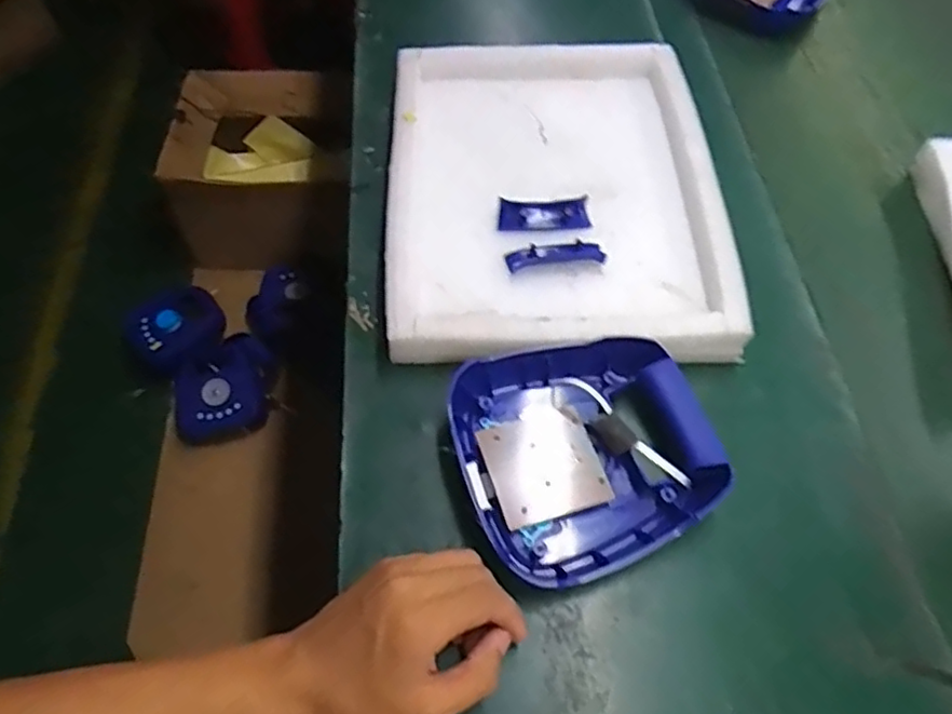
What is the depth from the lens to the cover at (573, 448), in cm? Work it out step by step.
Edges: (467, 492), (702, 407)
Actual size across the line of sight ≈ 18.3 cm
Size in the image = √((702 - 467)² + (492 - 407)²) = 250 px
Focal length ≈ 680 px
Distance from the camera = focal length × actual size / size in the image = 680 × 18.3 / 250 = 49.8 cm
